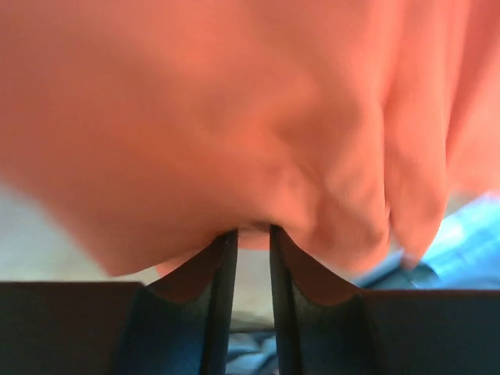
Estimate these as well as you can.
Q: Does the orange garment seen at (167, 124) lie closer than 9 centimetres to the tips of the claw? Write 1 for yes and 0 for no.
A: 1
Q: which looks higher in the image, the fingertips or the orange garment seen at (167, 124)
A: the orange garment seen at (167, 124)
